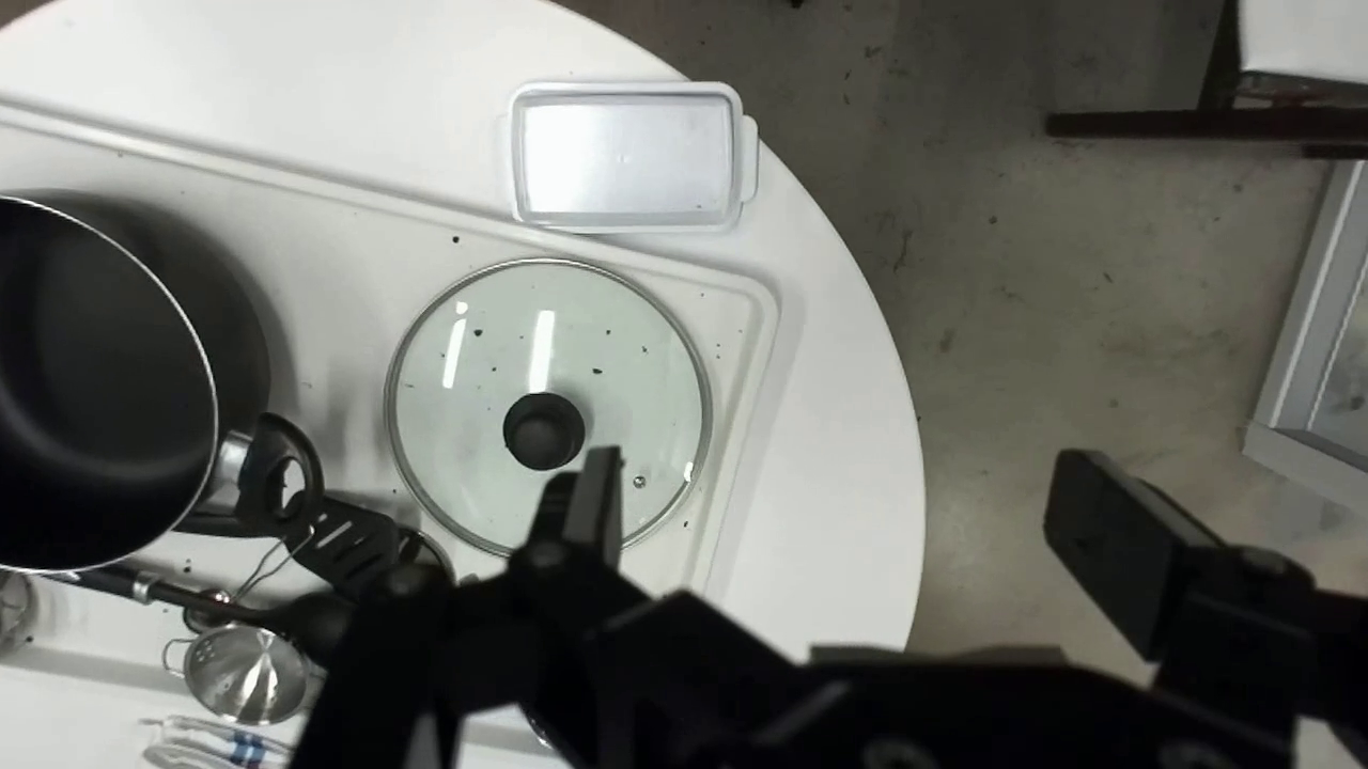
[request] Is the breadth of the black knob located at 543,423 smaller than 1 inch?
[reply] no
